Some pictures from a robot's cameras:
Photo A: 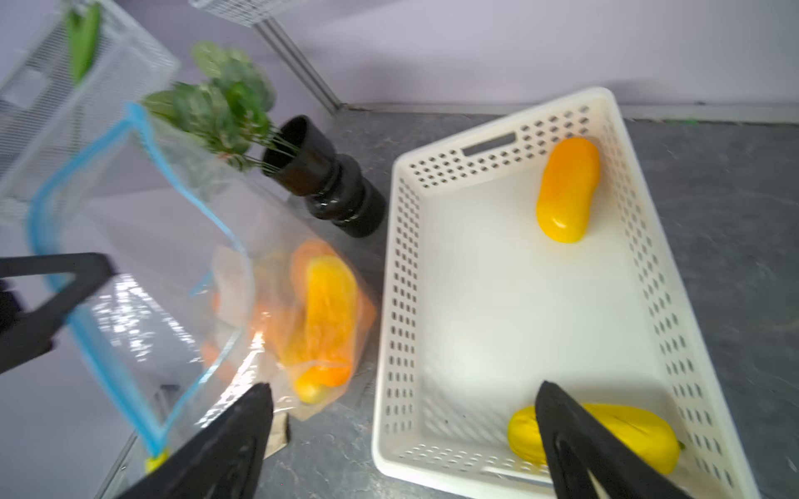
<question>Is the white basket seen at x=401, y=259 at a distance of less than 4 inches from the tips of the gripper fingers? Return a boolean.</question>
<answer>False</answer>
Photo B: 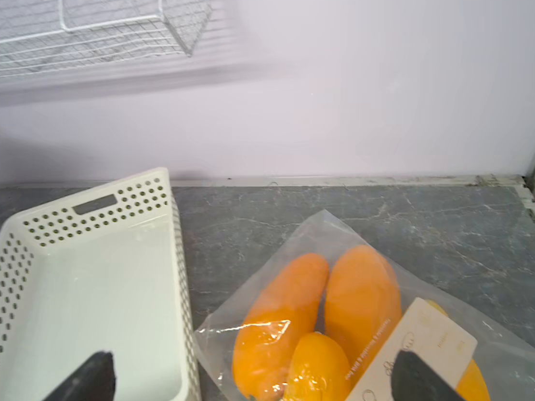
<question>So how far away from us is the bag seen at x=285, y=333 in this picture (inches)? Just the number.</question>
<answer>11.9</answer>
